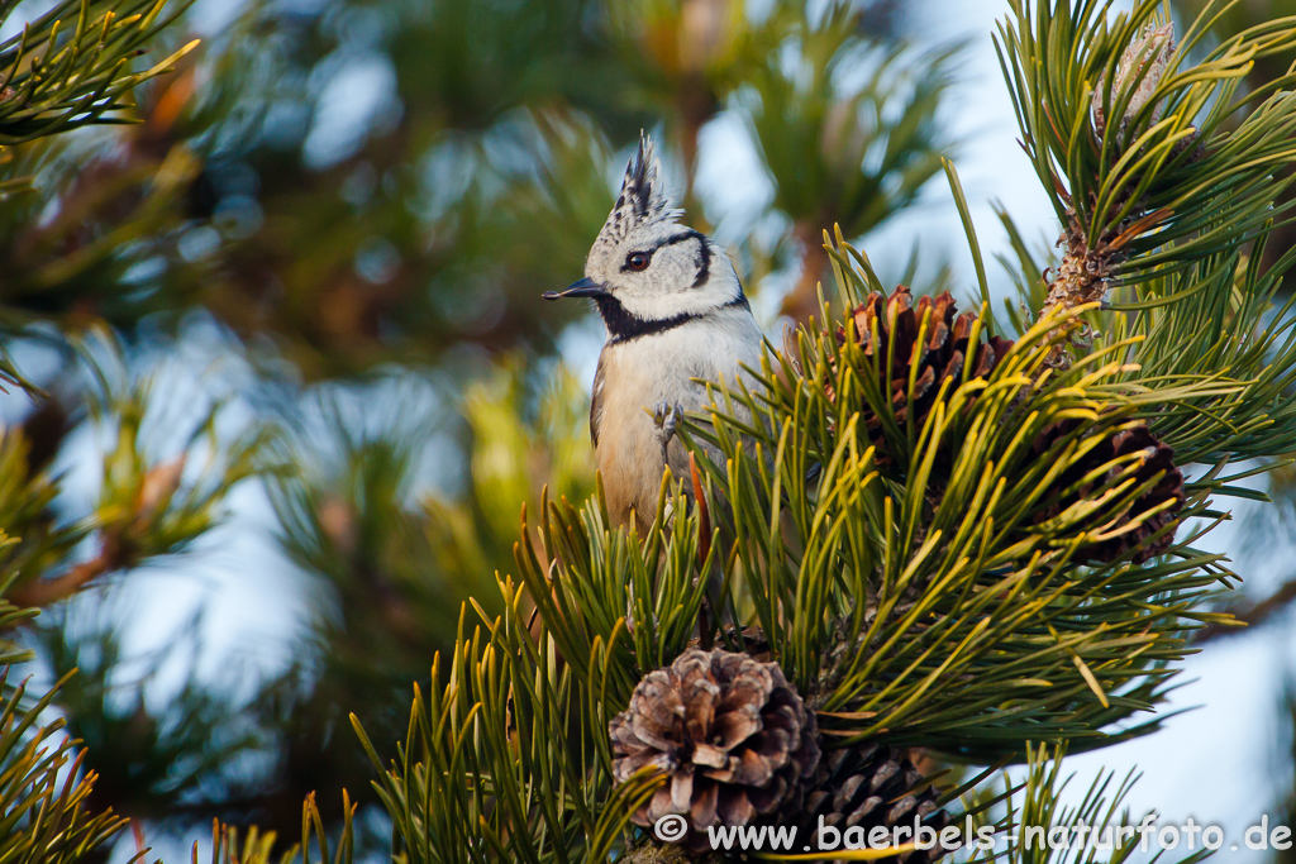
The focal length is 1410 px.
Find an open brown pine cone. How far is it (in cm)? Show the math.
Position in the image: (718, 743)
Edges: (609, 726), (816, 758)
Span in pixels = sqrt((816 - 609)^2 + (758 - 726)^2) = 209 px
Physical span: about 4.0 cm
Distance from the camera = focal length * physical span / span in pixels = 1410 * 4.0 / 209 = 27.0 cm
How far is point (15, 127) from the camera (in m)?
0.287
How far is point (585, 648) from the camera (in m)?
0.287
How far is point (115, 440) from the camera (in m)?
0.397
